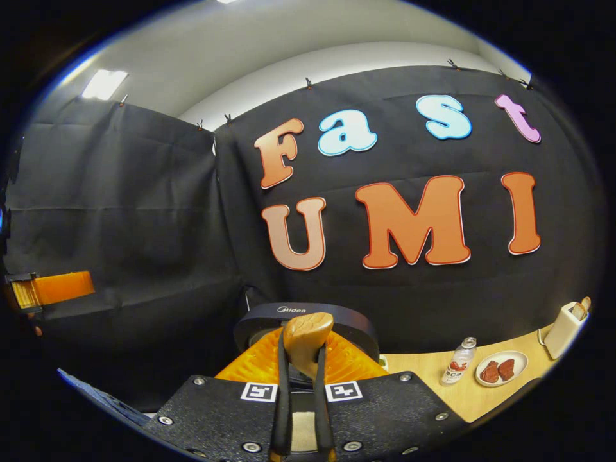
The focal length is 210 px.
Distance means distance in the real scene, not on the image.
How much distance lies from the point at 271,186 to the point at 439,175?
66.9 cm

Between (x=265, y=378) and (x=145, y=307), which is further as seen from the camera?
(x=145, y=307)

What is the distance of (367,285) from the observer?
0.644 meters

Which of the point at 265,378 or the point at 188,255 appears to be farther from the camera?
the point at 188,255

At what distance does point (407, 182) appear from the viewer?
584 mm

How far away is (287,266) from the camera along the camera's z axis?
821 mm

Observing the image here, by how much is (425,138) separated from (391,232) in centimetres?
38.7

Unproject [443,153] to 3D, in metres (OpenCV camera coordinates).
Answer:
(0.447, -0.288, 0.522)

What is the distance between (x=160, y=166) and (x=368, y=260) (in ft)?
3.229

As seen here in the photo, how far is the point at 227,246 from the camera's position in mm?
1054

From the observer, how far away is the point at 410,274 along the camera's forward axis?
1.902ft

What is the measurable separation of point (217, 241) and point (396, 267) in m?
0.856

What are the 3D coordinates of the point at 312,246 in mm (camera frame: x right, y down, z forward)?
(16, 63, 756)

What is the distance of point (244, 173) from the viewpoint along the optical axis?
0.993 meters

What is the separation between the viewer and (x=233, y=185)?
1.007 m

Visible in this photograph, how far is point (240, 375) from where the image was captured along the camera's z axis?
7.2 centimetres

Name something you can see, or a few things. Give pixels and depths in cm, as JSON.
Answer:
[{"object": "pale wooden spoon", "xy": [307, 339], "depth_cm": 10.1}]

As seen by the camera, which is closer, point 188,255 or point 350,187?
point 350,187
